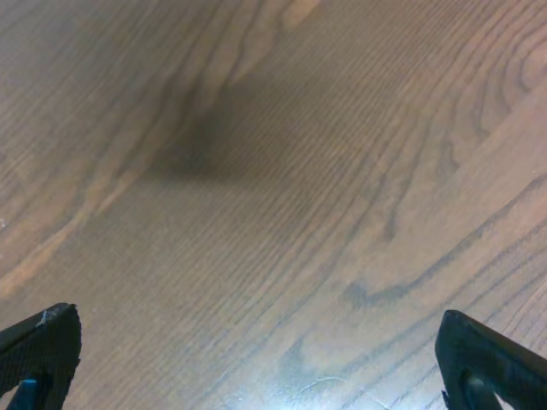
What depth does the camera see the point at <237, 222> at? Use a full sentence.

Measured from the camera, the point at <237, 222> is 29.1cm away.

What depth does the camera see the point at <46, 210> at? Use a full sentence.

Measured from the camera, the point at <46, 210> is 29.6cm away.

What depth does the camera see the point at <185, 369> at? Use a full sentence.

Measured from the camera, the point at <185, 369> is 27.2cm away.

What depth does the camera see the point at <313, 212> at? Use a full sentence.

Measured from the camera, the point at <313, 212> is 29.1cm away.

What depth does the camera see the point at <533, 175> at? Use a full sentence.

Measured from the camera, the point at <533, 175> is 29.3cm away.

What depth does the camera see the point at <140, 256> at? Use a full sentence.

Measured from the camera, the point at <140, 256> is 28.8cm away.

